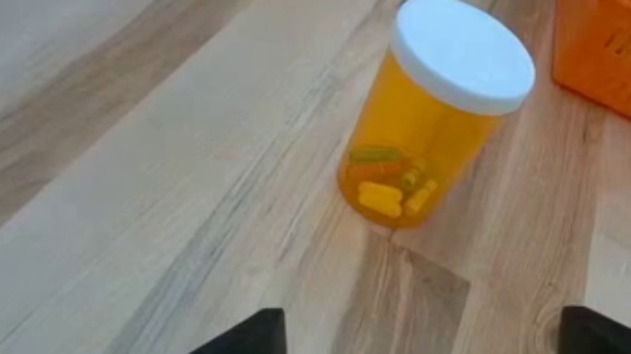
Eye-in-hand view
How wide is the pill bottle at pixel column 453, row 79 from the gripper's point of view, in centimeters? 3.9
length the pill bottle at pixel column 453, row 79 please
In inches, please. 3.0
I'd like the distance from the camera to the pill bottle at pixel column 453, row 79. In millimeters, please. 161
